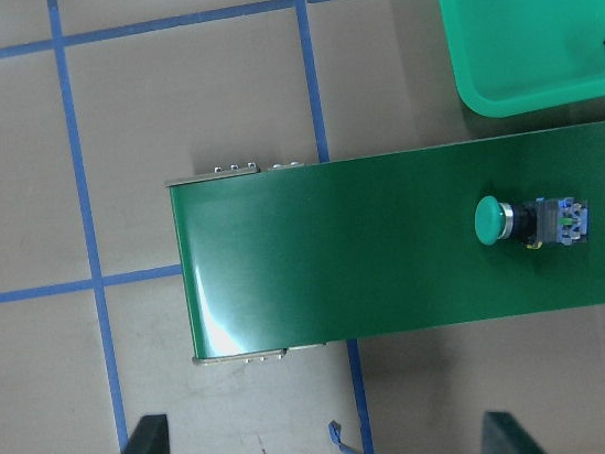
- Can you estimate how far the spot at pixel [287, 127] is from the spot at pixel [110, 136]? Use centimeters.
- 17.4cm.
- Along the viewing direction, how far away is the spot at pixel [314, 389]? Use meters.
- 0.501m.
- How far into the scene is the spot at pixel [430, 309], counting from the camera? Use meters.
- 0.426m.
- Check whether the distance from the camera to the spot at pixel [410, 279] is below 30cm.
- No.
